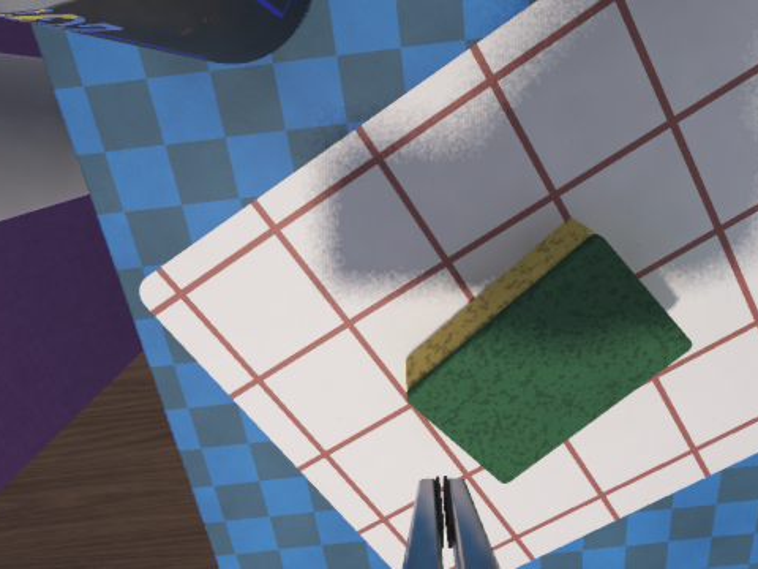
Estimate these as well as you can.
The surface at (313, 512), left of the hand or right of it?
left
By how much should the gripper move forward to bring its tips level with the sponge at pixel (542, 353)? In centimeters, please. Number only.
7.0
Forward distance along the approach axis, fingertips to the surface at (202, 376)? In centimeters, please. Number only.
10.2
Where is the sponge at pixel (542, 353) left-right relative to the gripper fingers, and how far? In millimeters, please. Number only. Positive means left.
-47
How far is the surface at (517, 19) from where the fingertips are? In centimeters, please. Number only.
16.7
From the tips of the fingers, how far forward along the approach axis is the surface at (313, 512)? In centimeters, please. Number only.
10.2
